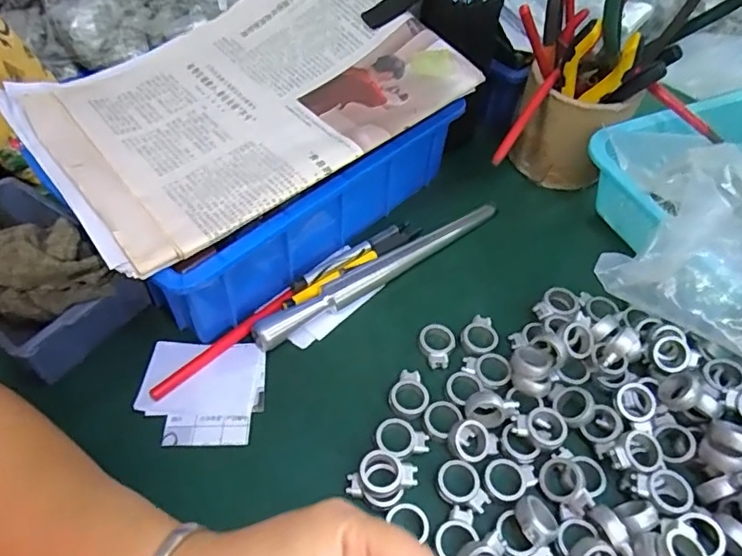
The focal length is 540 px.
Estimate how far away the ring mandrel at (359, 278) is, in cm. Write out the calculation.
Opposite edges: (255, 341), (494, 206)
Physical size: about 21.7 cm
Apparent size = sqrt((494 - 255)^2 + (341 - 206)^2) = 274 px
Distance = focal length * physical size / apparent size = 540 * 21.7 / 274 = 42.8 cm
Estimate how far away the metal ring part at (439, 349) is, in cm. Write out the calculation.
Opposite edges: (436, 323), (436, 369)
Physical size: about 3.3 cm
Apparent size = 369 - 323 = 46 px
Distance = focal length * physical size / apparent size = 540 * 3.3 / 46 = 38.7 cm
